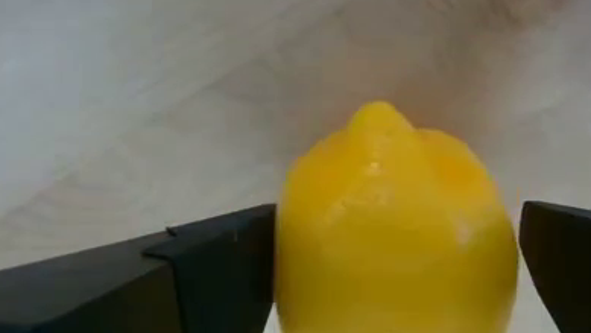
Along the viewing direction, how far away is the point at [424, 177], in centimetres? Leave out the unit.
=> 9.2
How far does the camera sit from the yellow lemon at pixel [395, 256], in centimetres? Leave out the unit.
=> 9.0
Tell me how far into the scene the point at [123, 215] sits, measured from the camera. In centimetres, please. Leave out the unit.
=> 13.3
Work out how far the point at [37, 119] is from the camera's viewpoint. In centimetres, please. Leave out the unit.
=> 11.8
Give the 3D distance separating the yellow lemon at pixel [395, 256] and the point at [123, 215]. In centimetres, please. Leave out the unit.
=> 7.6
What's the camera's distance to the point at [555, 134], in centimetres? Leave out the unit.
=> 11.6
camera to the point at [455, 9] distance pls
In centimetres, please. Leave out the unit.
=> 10.0
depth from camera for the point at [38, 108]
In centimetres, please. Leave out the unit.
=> 11.6
